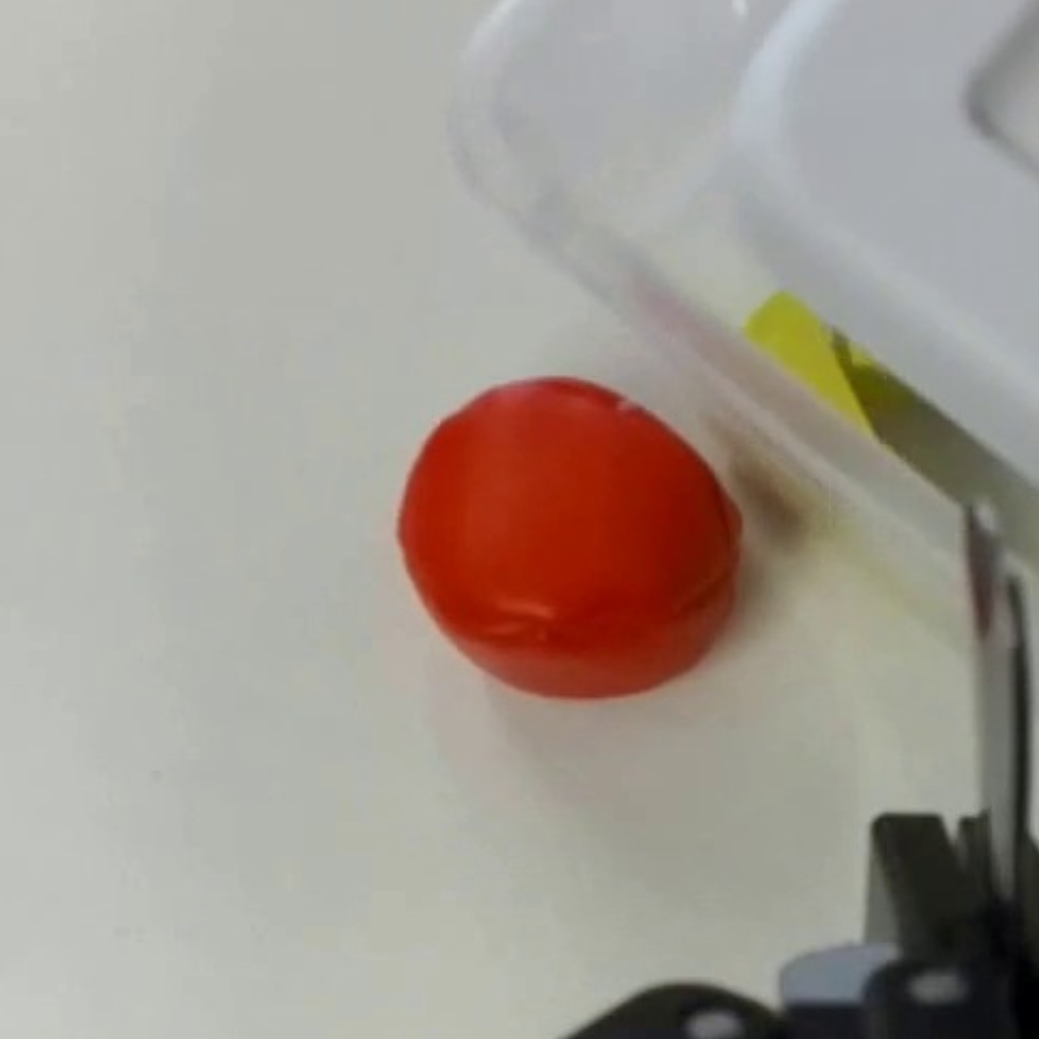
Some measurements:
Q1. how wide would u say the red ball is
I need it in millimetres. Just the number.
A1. 61

